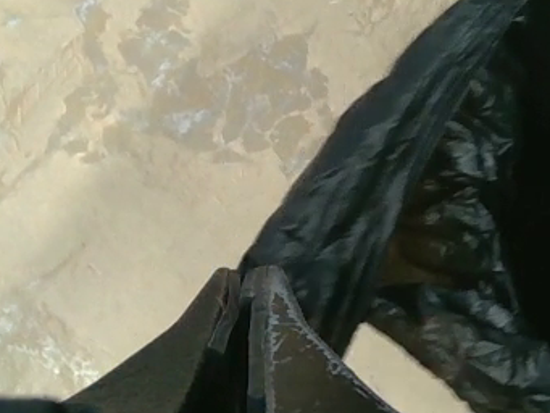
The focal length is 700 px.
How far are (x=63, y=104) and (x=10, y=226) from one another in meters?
0.081

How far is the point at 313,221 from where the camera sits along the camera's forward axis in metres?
0.147

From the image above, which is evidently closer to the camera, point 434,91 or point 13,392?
point 434,91

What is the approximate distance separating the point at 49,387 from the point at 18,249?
83 millimetres

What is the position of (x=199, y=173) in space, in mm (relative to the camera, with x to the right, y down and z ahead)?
(-46, -20, 420)

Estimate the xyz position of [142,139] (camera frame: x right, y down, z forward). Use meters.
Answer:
(-0.081, -0.041, 0.424)

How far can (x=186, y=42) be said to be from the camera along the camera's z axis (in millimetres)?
433

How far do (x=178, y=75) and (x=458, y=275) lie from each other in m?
0.302

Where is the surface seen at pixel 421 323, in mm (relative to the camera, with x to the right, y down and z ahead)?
(35, 27, 165)

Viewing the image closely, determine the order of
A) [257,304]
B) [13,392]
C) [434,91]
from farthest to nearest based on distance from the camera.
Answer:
[13,392] → [434,91] → [257,304]

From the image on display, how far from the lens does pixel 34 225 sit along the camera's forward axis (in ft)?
1.374

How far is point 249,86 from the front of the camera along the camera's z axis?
427 millimetres

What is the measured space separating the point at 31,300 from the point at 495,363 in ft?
1.042

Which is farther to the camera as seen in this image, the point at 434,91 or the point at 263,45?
the point at 263,45

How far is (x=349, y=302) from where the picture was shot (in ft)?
0.463

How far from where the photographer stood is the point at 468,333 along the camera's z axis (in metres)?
0.162

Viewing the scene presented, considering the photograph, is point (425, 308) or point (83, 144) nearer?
point (425, 308)

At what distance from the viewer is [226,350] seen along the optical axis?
10.3cm

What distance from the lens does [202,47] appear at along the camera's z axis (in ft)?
1.418

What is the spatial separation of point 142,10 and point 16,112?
0.101 m

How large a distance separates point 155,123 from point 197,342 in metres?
0.337

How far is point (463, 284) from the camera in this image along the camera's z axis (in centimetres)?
16.3

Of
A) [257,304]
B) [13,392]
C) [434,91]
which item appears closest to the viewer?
[257,304]
